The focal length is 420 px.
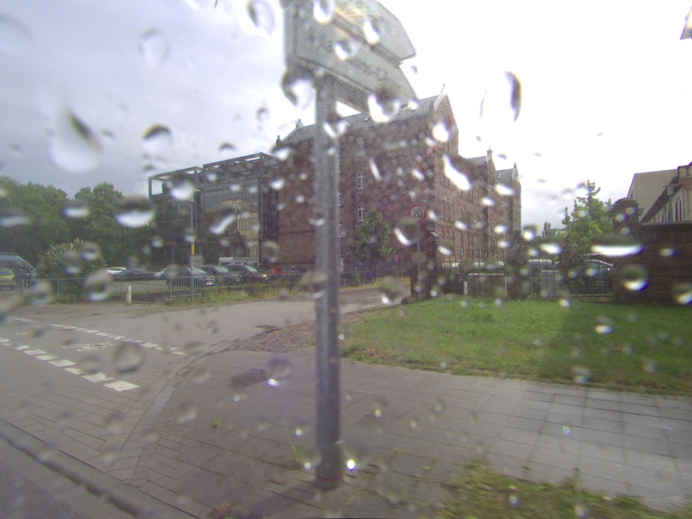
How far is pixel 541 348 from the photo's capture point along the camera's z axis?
6667 millimetres

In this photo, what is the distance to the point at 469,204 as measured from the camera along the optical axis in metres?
60.8

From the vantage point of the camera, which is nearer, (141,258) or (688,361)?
(688,361)

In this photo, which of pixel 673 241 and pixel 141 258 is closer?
pixel 673 241

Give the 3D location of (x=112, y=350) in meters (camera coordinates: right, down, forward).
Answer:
(-4.22, 1.59, 7.66)

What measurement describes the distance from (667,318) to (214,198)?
6336 centimetres

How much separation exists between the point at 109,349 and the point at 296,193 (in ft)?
165

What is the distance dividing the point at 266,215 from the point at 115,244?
2355 centimetres

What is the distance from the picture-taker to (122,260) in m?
64.4

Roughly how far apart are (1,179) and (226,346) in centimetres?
7296

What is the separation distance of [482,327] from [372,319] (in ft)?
10.2

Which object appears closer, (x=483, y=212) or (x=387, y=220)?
(x=387, y=220)

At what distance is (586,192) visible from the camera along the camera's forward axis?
1386 inches

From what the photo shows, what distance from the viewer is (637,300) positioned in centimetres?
1173

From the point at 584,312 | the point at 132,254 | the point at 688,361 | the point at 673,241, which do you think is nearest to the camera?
the point at 688,361

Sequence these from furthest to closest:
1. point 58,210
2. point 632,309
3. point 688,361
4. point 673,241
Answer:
point 58,210 > point 673,241 > point 632,309 > point 688,361

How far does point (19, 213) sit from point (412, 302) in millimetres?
71614

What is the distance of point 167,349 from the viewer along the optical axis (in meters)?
7.72

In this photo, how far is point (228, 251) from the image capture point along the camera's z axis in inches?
2520

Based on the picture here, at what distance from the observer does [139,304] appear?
62.8ft

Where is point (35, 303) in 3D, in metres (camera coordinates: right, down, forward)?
(-13.34, 1.82, 18.23)

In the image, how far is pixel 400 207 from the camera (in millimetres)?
48821

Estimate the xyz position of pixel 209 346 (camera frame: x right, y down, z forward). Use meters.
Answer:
(-2.59, 1.59, 8.03)
